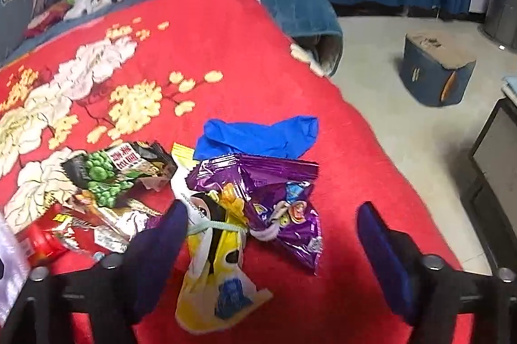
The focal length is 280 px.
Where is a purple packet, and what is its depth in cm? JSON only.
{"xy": [275, 200], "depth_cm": 12.3}
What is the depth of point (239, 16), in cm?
35.8
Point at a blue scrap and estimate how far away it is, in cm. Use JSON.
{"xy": [262, 134], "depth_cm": 16.8}
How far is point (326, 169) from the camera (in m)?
0.182
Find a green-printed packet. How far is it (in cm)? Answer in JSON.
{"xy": [117, 177], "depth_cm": 15.5}
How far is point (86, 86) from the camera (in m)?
0.283
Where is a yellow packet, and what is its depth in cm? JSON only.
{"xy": [217, 295], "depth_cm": 11.2}
